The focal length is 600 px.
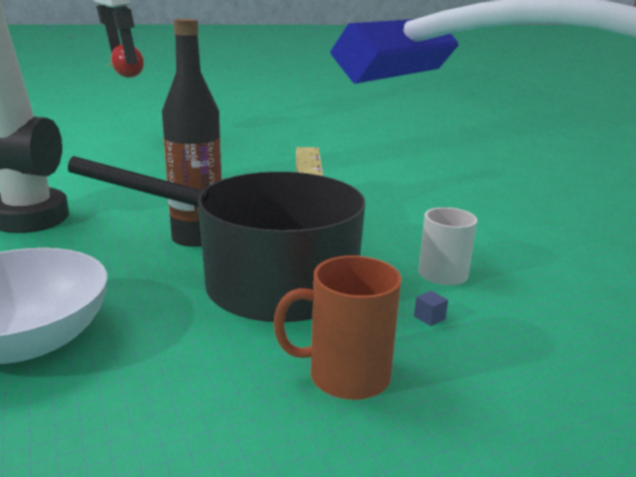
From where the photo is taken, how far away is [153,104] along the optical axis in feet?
5.424

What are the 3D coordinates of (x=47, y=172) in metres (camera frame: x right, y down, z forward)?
(-0.392, -0.096, 0.872)

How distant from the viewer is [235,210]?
800 millimetres

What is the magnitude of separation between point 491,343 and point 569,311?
0.448 feet

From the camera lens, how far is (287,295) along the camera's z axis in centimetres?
55.4

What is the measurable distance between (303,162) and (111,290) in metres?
0.353

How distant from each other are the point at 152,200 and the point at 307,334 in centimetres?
47.0

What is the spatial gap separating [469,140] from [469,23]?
1152 mm

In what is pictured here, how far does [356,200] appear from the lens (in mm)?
754

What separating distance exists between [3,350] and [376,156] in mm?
889

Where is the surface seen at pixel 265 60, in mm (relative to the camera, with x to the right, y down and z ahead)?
(-216, -738, 2474)

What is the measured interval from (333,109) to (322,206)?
926 mm

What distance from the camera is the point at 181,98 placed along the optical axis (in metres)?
0.773

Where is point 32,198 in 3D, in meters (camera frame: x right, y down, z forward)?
(-0.417, -0.059, 0.879)

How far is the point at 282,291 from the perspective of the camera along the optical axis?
66.2 cm

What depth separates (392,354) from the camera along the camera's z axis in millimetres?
569

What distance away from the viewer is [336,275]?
23.27 inches

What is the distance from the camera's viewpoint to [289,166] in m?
1.201
